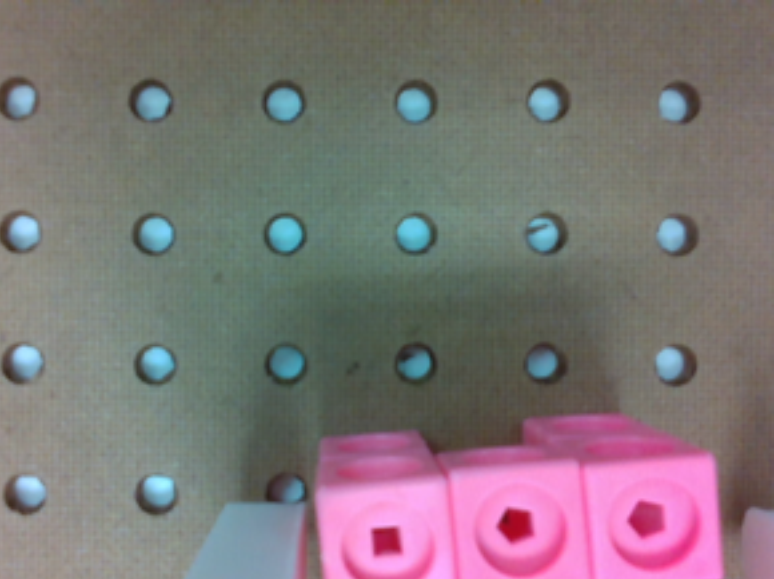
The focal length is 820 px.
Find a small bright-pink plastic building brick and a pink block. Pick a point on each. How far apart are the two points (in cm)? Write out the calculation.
Small bright-pink plastic building brick: at (382, 510), depth ≈ 12.1 cm
Pink block: at (516, 502), depth ≈ 12.3 cm
Gap in the image plane ≈ 2.0 cm
Depth gap = 12.3 - 12.1 = 0.2 cm
Distance = √(gap in the image plane² + depth gap²) = √(2.0² + 0.2²) = 2.0 cm
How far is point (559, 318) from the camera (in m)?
0.159
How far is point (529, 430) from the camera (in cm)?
15.5
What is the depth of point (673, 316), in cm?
15.9
